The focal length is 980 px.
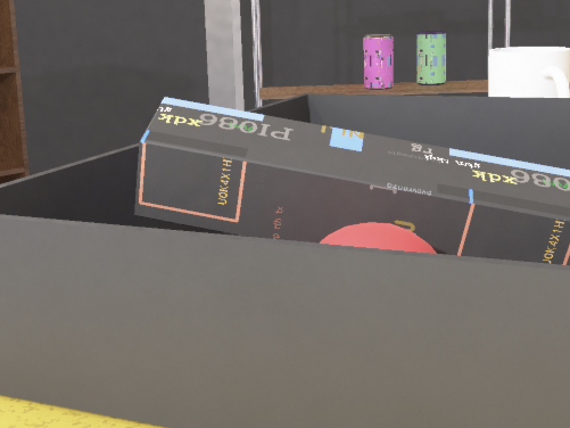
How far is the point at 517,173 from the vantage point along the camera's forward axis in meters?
0.416

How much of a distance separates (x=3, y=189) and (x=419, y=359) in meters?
0.216

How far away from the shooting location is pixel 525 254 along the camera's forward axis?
401 millimetres

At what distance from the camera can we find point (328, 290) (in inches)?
12.74

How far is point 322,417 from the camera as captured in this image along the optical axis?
0.335 m

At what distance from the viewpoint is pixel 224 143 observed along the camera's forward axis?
403 mm

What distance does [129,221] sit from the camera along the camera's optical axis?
530 mm

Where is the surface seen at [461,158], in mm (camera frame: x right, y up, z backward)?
(75, 24, -421)

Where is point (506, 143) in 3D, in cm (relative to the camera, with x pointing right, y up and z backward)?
(15.5, 4.9, -68.6)

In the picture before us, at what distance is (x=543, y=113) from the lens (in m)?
0.671

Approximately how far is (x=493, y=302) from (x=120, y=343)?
0.142 metres

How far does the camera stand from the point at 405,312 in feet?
1.029

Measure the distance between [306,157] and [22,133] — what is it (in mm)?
1363

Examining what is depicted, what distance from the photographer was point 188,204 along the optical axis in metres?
0.409

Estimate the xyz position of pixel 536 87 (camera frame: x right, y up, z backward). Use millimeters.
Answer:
(217, 109, -849)
